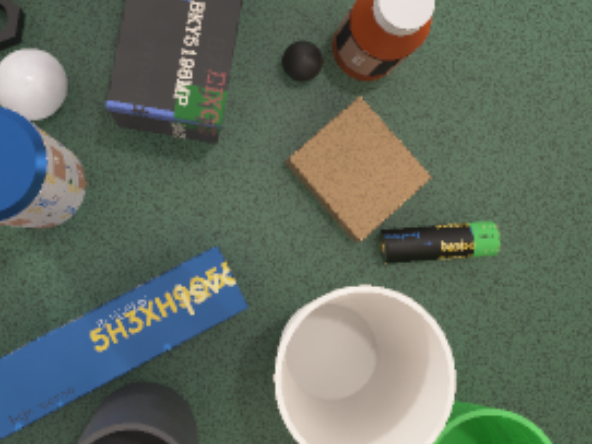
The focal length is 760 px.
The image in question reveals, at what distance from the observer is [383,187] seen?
469 millimetres

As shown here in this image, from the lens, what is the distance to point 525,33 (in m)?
0.506

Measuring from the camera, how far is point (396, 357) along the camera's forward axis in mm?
454

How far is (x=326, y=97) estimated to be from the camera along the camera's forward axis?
48.7 cm

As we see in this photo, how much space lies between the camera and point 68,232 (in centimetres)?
46.3

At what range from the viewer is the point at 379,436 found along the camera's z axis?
0.418m

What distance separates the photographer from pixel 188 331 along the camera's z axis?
0.428 meters
